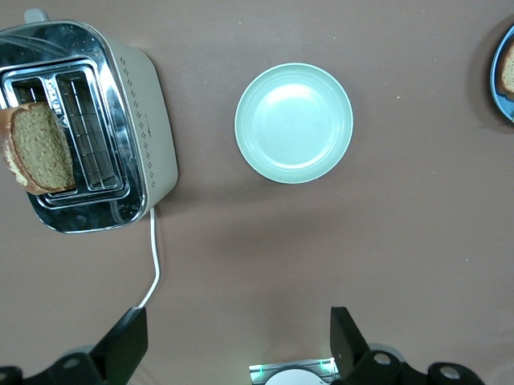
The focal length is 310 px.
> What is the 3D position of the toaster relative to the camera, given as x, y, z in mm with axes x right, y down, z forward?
-151, -80, 424
